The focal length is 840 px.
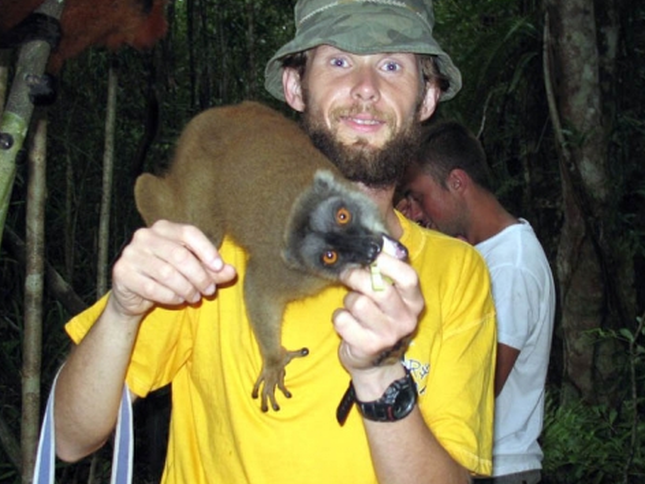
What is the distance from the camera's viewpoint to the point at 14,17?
2966mm

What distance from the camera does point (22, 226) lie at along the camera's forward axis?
481cm

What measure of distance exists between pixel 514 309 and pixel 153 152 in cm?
288

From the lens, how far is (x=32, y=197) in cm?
237

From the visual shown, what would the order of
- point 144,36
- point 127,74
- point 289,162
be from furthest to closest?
point 127,74 → point 144,36 → point 289,162

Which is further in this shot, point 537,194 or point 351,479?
point 537,194

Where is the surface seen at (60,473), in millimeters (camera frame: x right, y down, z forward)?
(-1379, 1226, 4503)

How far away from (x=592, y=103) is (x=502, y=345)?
2.07m

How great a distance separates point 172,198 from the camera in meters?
2.89

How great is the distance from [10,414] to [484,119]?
3.28m

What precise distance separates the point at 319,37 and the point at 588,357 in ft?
11.9

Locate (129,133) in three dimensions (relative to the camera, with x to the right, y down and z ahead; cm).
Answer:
(-132, -74, 591)

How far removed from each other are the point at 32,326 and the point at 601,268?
3419mm

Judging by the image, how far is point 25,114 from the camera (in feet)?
6.35

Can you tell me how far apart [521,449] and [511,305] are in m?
0.61

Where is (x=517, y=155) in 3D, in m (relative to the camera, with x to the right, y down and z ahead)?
(1.53, -0.68, 6.57)

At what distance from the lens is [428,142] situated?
13.2ft

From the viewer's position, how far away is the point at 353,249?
198 centimetres

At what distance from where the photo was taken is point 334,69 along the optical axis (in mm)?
2104

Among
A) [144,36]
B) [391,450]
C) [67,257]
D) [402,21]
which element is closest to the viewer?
[391,450]

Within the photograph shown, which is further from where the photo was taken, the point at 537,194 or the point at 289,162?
the point at 537,194

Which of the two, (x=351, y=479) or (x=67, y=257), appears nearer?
(x=351, y=479)

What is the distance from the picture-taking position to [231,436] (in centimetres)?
181
